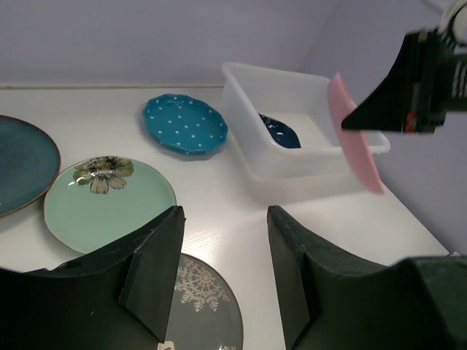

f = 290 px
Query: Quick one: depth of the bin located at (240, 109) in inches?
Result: 24.5 inches
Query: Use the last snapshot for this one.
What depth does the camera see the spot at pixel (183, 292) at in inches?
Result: 16.6 inches
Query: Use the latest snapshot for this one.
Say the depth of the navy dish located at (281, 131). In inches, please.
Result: 28.8 inches
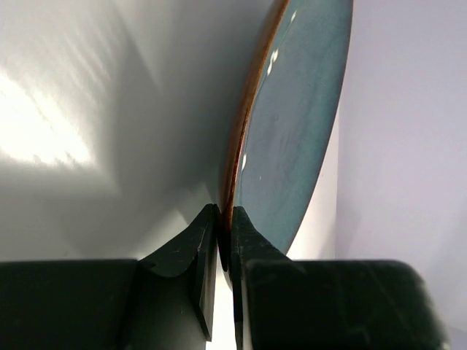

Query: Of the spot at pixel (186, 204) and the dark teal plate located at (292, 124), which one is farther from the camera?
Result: the dark teal plate located at (292, 124)
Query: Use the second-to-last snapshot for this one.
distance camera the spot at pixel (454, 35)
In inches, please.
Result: 10.4 inches
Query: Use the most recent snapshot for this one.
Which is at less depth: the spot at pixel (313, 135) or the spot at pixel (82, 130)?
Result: the spot at pixel (82, 130)
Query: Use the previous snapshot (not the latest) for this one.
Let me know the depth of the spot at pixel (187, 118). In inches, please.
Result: 27.1 inches
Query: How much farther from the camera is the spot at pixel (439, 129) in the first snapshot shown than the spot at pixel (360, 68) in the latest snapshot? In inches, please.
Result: 12.5 inches
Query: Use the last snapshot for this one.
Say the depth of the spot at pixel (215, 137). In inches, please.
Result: 6.2 inches
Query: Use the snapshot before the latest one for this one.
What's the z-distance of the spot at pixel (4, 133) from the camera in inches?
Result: 18.3 inches
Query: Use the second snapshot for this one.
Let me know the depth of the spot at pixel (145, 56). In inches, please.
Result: 4.3 inches
